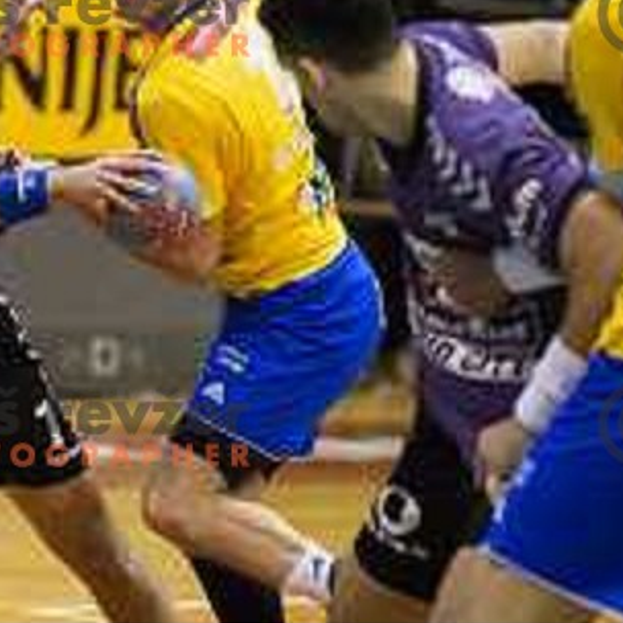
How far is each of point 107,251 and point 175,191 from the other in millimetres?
8131

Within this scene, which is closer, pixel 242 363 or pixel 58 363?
pixel 242 363

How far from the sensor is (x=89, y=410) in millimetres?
18075

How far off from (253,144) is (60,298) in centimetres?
773

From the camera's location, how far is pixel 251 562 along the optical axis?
34.3 feet

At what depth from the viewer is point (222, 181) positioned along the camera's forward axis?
10.5m

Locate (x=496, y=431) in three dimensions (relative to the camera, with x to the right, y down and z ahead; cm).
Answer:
(36, 23, 747)

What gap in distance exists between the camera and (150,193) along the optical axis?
969 cm

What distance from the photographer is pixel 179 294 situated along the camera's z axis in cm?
1837

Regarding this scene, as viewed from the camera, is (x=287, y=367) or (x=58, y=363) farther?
(x=58, y=363)

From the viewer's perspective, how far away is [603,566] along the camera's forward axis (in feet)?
23.7

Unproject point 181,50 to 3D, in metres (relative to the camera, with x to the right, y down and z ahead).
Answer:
(-0.35, -0.71, 10.43)

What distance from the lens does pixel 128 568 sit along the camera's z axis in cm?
1061

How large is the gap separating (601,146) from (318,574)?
10.3 ft

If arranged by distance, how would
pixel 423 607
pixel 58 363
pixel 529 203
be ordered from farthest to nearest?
1. pixel 58 363
2. pixel 423 607
3. pixel 529 203

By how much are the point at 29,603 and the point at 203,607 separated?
0.70 metres

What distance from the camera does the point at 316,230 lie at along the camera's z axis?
10798 millimetres

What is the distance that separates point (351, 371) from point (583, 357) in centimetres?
351

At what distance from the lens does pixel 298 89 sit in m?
10.5

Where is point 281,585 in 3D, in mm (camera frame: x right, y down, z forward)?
(-80, 736, 10413)

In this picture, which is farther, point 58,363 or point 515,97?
point 58,363

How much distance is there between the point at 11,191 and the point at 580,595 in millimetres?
2842

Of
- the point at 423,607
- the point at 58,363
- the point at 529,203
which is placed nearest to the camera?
the point at 529,203
